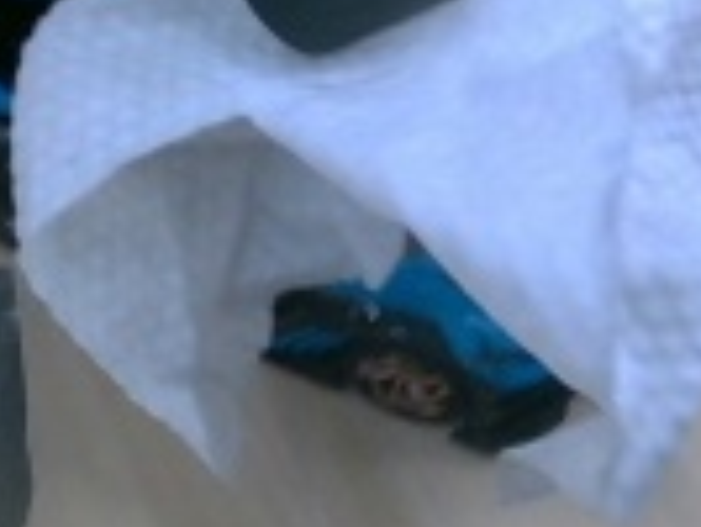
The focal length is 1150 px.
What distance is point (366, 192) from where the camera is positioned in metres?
0.119

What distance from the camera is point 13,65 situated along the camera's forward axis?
199 mm

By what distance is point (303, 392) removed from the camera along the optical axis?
20.1 centimetres

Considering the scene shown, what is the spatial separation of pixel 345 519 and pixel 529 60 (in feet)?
0.297

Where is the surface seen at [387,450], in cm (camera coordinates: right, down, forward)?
(0.6, 3.2, 19.7)

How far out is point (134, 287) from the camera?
0.452ft

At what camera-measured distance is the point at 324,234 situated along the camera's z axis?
144 mm

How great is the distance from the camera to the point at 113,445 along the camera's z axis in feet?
0.627

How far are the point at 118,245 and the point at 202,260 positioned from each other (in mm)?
12

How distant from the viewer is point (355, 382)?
0.648 feet

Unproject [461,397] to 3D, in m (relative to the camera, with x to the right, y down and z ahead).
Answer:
(0.018, 0.022, 0.189)

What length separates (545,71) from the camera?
0.421ft

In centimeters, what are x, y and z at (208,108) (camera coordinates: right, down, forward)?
(-1.6, -1.8, 12.9)

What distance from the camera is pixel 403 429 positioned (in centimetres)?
20.0
